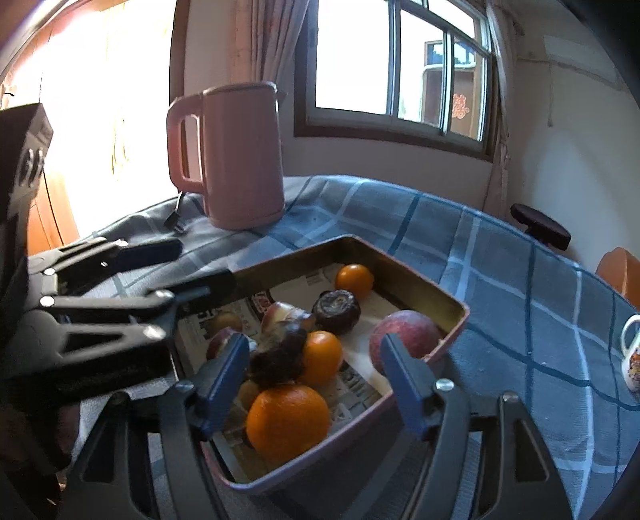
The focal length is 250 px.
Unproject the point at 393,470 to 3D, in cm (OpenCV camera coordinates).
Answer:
(5.0, 12.1, 10.8)

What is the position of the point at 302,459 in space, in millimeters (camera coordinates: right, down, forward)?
(-4, 80, 83)

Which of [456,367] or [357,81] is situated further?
[357,81]

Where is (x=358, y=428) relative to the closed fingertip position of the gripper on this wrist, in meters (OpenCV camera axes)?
(0.023, 0.043, -0.023)

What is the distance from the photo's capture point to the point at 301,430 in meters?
0.101

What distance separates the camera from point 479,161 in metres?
1.564

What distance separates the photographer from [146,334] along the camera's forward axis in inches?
2.75

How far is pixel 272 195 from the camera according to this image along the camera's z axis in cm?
37.3

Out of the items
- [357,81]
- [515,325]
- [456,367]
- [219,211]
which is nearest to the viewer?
[456,367]

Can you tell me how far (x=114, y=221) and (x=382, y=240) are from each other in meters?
0.463

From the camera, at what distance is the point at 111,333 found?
0.063 metres

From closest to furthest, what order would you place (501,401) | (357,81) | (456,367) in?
1. (501,401)
2. (456,367)
3. (357,81)

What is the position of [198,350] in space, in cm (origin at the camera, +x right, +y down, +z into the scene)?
(-9.2, 6.2, 17.5)

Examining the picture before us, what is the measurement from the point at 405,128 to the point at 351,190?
1.251 m

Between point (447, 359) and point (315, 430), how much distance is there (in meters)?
0.135

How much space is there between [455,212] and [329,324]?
0.280 m

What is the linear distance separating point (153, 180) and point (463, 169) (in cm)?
206.7

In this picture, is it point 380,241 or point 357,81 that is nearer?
point 380,241

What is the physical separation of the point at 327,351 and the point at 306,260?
107 millimetres

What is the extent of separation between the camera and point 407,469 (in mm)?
106

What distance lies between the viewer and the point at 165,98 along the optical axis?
0.700 metres

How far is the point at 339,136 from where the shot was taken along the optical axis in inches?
42.43

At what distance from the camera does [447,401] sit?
63mm

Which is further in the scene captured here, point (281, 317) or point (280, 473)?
point (281, 317)

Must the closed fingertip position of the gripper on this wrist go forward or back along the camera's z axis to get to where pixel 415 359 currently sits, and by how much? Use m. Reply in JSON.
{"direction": "back", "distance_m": 0.040}

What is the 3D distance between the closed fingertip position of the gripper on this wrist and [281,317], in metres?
0.049

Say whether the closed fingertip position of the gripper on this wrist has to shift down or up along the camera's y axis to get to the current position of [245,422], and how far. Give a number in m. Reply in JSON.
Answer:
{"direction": "down", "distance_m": 0.060}
